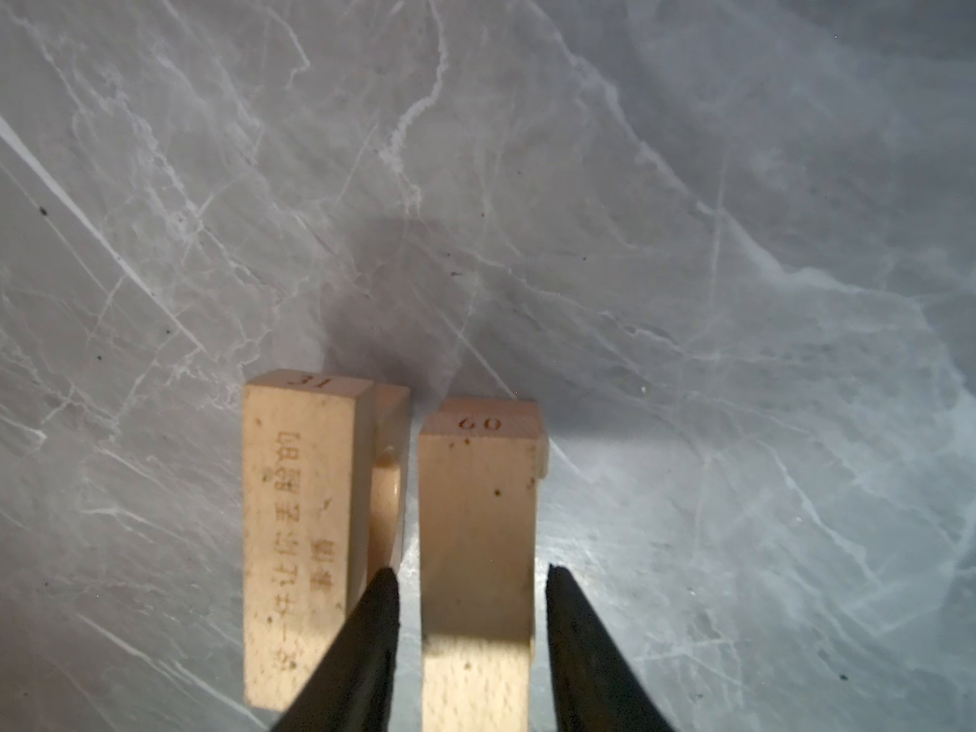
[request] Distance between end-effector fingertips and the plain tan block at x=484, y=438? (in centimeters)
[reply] 3.7 cm.
